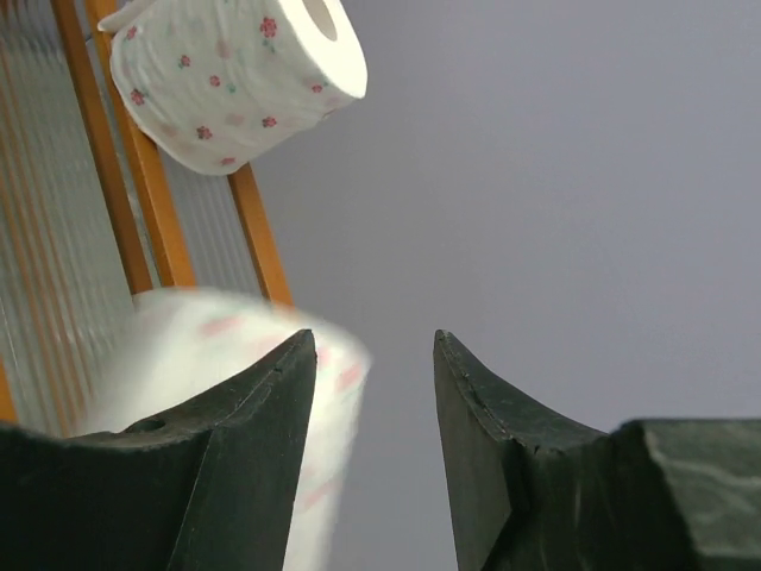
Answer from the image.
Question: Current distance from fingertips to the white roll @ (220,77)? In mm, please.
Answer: The white roll @ (220,77) is 185 mm away.

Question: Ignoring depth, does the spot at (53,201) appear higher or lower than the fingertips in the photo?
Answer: The spot at (53,201) is higher in the photo.

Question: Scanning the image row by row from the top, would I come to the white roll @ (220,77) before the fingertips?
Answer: Yes.

